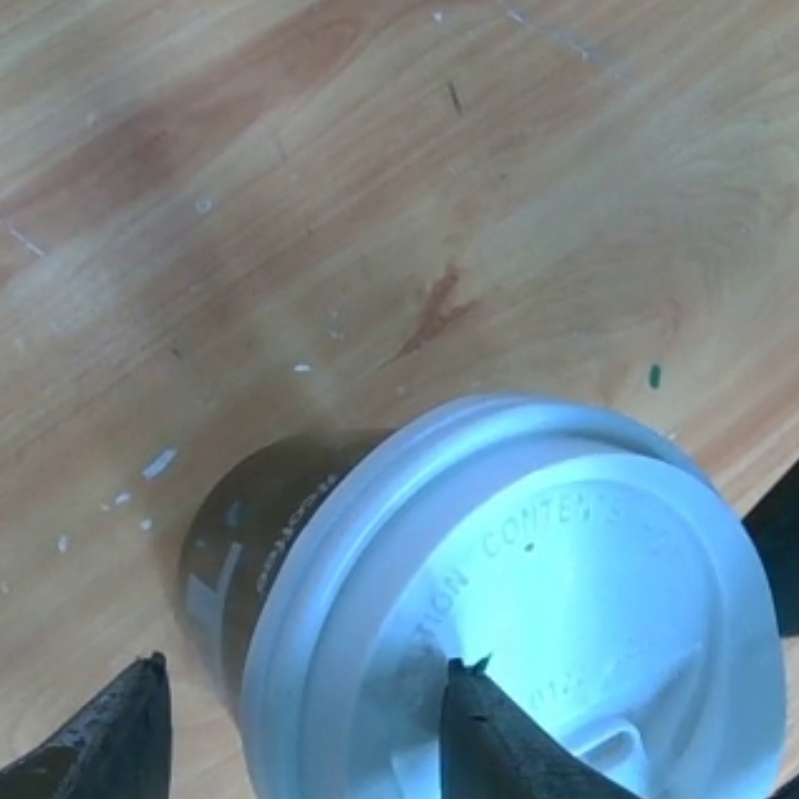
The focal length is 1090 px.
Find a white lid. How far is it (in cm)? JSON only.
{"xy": [528, 545], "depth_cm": 14.8}
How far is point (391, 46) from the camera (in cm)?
23.6
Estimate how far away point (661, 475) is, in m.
0.15
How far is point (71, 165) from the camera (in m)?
0.21
